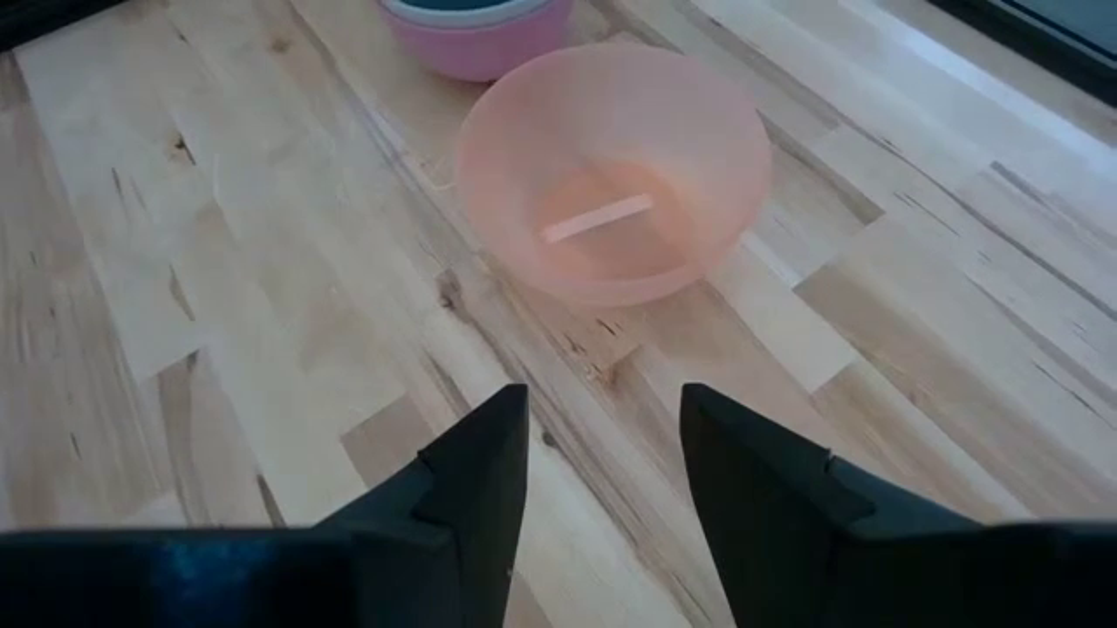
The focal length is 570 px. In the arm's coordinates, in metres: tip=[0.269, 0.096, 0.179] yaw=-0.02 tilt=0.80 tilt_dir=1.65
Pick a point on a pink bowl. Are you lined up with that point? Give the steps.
Pink bowl: pixel (466, 53)
Where the gripper would land if lowered straight down: (615, 518)
Gap right in the picture ≈ -0.086 m
Gap up in the picture ≈ 0.287 m
Picture right, in the arm's axes = (cos(yaw), sin(yaw)) = (cos(-0.02), sin(-0.02)) = (1.000, -0.020)
Picture up, in the arm's axes = (-sin(yaw), cos(yaw)) = (0.020, 1.000)
Move = gap right * picture right + gap up * picture up = -0.086 * (1.000, -0.020) + 0.287 * (0.020, 1.000) = (-0.080, 0.289) m
Goal = tip + move = (0.269, 0.096) + (-0.080, 0.289) = (0.189, 0.385) m
Length of the move = sqrt((-0.080)^2 + 0.289^2) = 0.300 m
Lined up (within 0.02 m)? 0.300 >= 0.02, so no
